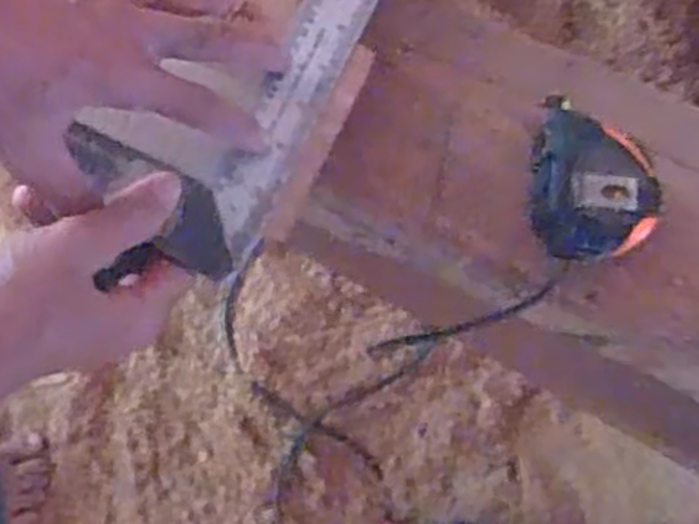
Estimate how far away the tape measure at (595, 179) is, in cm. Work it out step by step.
Endpoints: (563, 98), (563, 262)
Real span ≈ 9.1 cm
Apparent span = 262 - 98 = 164 px
Focal length ≈ 980 px
Depth = focal length * real span / apparent span = 980 * 9.1 / 164 = 54.4 cm
